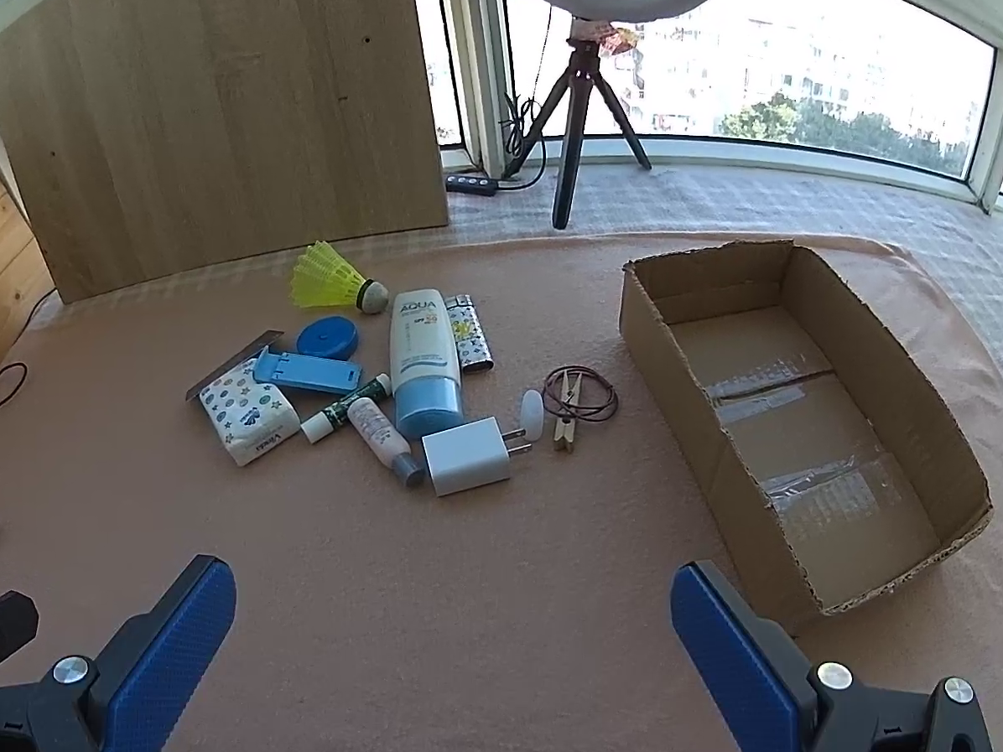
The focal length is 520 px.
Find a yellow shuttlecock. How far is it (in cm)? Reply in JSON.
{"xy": [327, 276], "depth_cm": 42.4}
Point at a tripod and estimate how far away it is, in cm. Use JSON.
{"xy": [578, 93], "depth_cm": 42.1}
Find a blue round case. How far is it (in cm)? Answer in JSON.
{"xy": [327, 337], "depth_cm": 40.6}
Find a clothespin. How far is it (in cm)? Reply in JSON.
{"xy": [565, 423], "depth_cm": 33.2}
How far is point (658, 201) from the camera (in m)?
0.504
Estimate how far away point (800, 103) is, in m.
0.499
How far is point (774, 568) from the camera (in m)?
0.210
